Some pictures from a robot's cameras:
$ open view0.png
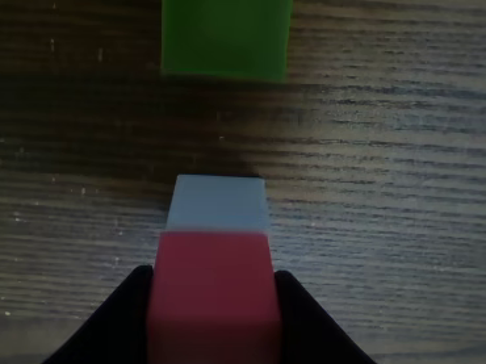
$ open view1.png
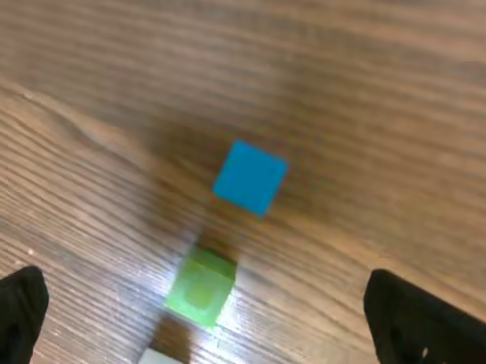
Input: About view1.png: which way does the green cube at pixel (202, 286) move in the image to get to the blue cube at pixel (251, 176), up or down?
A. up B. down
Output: A.
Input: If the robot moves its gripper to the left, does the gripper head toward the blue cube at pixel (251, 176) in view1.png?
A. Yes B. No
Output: B.
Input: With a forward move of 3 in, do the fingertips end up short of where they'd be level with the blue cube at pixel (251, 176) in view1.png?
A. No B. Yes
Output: A.
